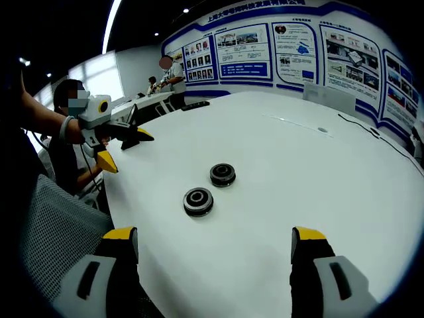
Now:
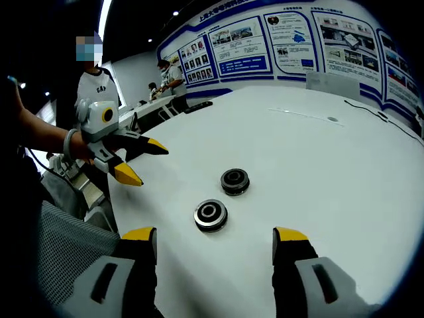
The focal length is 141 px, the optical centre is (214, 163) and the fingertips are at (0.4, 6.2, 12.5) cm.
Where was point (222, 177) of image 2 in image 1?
[211, 170]
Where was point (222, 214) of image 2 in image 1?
[208, 201]
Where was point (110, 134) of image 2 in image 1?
[104, 123]
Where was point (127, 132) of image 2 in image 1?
[119, 122]
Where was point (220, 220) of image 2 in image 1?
[206, 206]
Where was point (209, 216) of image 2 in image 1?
[196, 201]
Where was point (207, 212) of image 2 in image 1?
[195, 198]
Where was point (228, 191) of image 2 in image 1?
[215, 182]
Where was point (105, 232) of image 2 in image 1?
[99, 214]
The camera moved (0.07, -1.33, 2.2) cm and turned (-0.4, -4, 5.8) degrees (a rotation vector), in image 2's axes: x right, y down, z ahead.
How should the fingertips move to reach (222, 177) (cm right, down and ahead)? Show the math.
In image 1: (211, 170)
Lens distortion: small
With the camera's turn undone = (211, 170) rotated by (0.4, 4, -5.8) degrees = (222, 169)
Parallax in y = 169 - 177 = -8 px, too small to triangulate
Depth: about 21.4 cm
Right of the camera = (x - centre x) * depth / focal length = (222 - 214) * 21.4 / 141 = 1.2 cm
Down from the camera = (y - centre y) * depth / focal length = (177 - 163) * 21.4 / 141 = 2.1 cm
Offset = (right, down, depth) - fingertips = (1.2, 2.1, 21.4) - (0.4, 6.2, 12.5) = (0.8, -4.1, 8.9) cm
Between the fingers? no
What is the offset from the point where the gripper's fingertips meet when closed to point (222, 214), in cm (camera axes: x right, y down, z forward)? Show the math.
In image 1: (208, 201)
Lens distortion: too large to triangulate
Depth: about 16.2 cm
Right of the camera: about 0.9 cm
Down from the camera: about 6.1 cm
Offset = (right, down, depth) - fingertips = (0.9, 6.1, 16.2) - (0.4, 6.2, 12.5) = (0.5, -0.1, 3.7) cm
Between the fingers? no
